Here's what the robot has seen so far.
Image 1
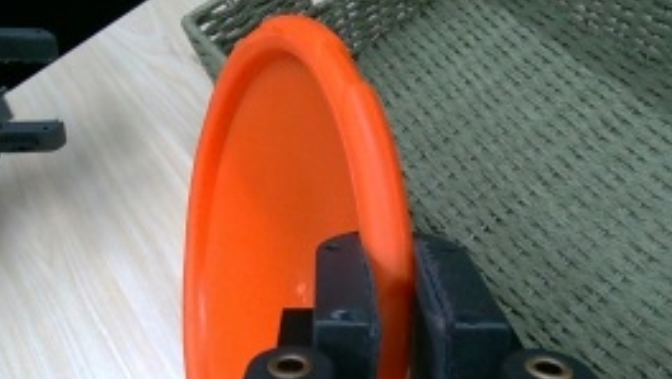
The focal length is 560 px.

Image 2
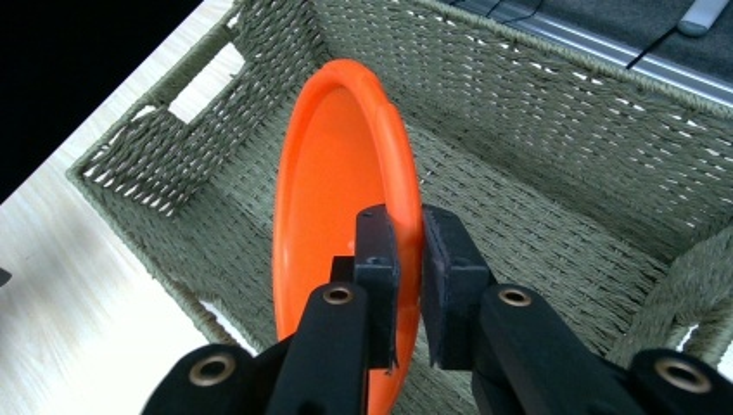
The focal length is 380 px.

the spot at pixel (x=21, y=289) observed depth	41.2 cm
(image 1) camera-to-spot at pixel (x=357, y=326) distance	7.2 cm
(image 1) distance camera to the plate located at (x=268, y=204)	21.1 cm
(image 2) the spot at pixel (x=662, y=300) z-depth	23.8 cm
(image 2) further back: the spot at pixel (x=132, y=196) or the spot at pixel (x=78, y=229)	the spot at pixel (x=78, y=229)
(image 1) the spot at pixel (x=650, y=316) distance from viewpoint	31.1 cm
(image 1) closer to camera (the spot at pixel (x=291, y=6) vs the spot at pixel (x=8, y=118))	the spot at pixel (x=291, y=6)
